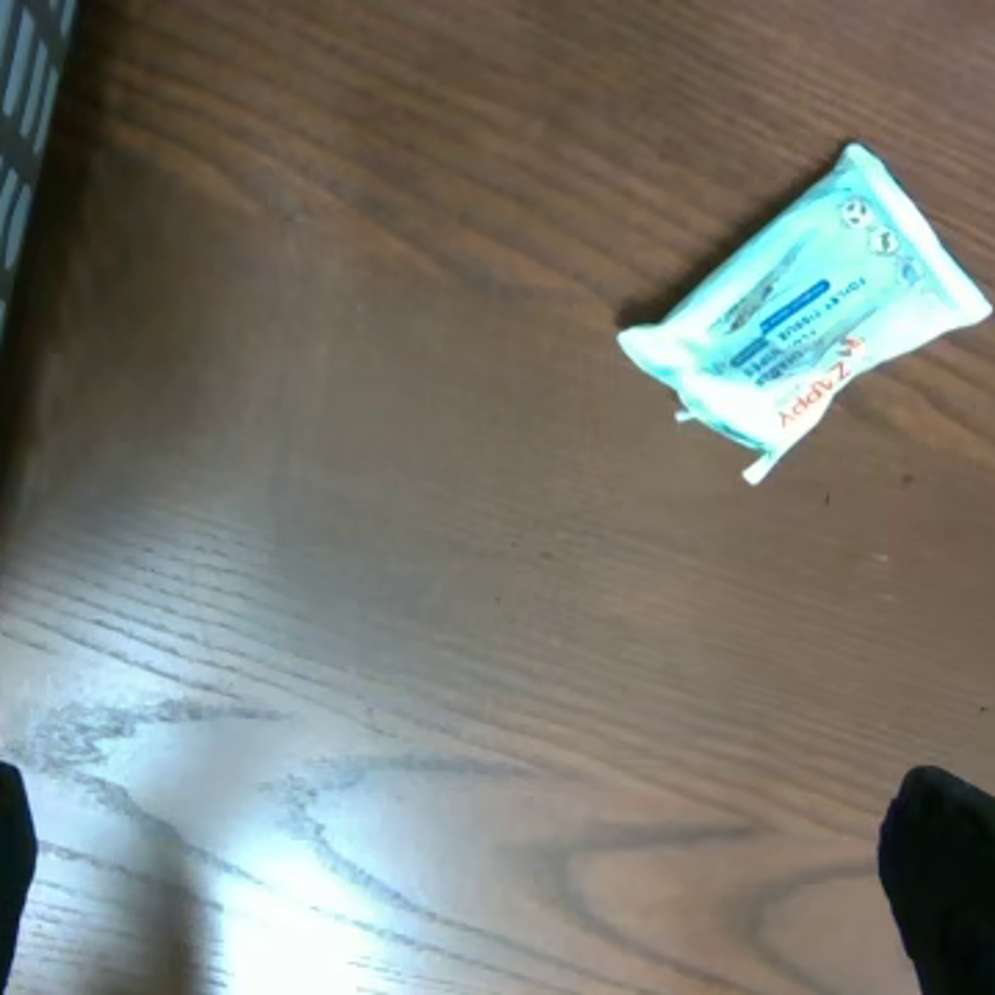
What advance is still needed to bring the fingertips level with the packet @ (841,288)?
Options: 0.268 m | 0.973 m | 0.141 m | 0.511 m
0.268 m
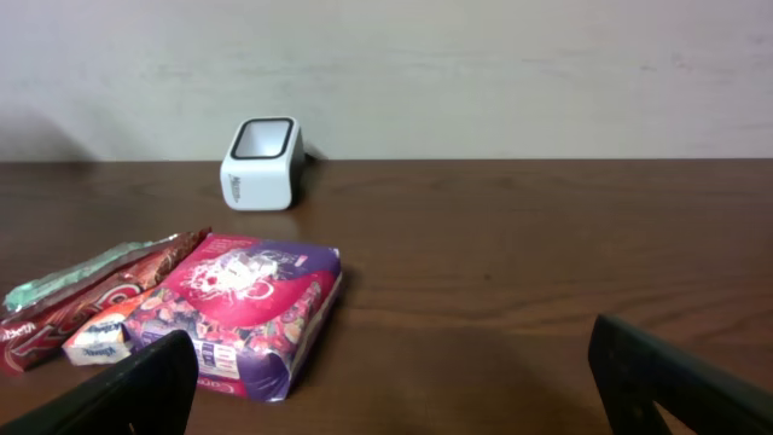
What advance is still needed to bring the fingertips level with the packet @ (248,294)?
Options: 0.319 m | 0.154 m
0.154 m
